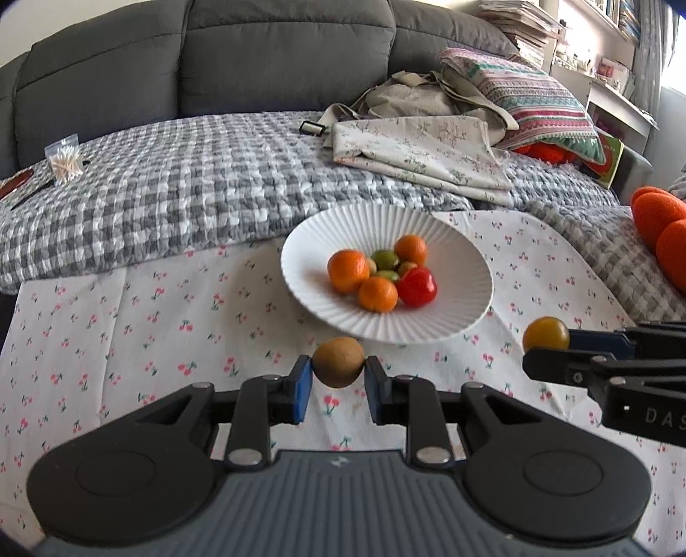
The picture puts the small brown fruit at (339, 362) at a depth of 138 mm.
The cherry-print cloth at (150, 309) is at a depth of 297 mm.
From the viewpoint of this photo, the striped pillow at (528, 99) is 530 mm away.
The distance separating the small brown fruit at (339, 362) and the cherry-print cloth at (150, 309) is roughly 256 mm.
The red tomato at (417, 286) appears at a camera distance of 296 mm.
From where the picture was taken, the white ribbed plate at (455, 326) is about 260 mm away.
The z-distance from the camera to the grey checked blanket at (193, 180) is 373 mm.
